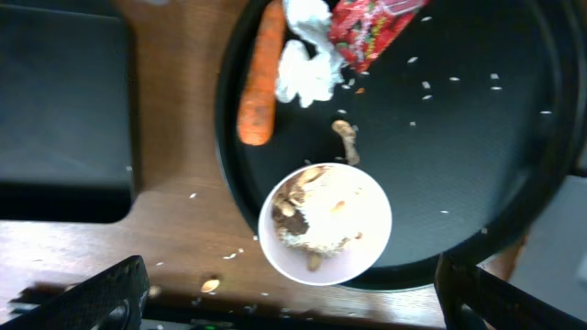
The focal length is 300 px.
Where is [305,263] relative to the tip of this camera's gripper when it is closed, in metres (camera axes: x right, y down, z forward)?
(0.013, 0.065, 0.206)

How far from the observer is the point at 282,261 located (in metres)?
0.29

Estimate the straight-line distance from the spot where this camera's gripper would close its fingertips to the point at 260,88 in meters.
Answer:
0.19

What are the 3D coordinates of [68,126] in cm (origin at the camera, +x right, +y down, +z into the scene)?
(-21.3, -3.7, 27.8)

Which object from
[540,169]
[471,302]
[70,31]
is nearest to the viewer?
[471,302]

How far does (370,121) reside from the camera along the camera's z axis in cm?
29.8

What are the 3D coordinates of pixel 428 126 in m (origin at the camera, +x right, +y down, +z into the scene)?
(0.137, -0.041, 0.303)

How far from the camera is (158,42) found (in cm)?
26.8

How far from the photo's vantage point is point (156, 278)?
0.33 metres

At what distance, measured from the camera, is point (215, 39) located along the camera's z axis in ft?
0.89

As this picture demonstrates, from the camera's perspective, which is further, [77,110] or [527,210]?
[527,210]

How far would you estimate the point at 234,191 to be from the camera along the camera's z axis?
0.950 ft

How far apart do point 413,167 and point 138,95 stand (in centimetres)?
28.1

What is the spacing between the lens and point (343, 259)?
30.1 cm

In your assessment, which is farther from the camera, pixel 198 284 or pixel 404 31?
pixel 198 284

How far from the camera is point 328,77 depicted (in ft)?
0.91

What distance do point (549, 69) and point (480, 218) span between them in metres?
0.17

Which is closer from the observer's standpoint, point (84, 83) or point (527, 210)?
point (84, 83)

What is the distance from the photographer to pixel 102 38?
0.26 m

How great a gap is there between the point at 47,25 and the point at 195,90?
0.439ft

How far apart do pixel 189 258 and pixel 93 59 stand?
21.8cm

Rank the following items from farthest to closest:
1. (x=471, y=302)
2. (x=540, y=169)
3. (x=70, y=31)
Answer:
(x=540, y=169)
(x=70, y=31)
(x=471, y=302)

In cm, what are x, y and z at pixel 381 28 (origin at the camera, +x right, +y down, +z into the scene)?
(7.9, -12.5, 27.0)

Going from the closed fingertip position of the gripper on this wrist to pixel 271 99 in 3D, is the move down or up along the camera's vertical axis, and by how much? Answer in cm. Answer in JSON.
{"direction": "up", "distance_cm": 9.2}

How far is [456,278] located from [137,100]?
28.7 cm

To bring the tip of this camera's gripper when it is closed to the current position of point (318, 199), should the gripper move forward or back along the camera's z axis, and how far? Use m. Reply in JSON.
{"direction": "forward", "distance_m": 0.193}

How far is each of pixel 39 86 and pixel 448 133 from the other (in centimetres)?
39.3
